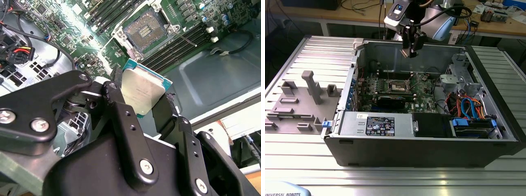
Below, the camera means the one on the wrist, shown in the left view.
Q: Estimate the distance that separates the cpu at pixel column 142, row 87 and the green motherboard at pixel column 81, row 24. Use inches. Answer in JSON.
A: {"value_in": 7.6}
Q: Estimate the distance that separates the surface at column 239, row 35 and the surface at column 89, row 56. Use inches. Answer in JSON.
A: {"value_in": 10.2}
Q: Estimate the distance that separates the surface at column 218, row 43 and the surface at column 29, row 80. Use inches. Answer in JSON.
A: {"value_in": 13.4}
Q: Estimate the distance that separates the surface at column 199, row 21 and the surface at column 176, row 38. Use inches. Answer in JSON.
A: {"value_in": 1.7}
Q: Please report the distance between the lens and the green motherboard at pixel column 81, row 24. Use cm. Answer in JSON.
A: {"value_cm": 27.2}
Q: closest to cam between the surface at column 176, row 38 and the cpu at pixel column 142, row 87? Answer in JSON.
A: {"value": "cpu at pixel column 142, row 87"}
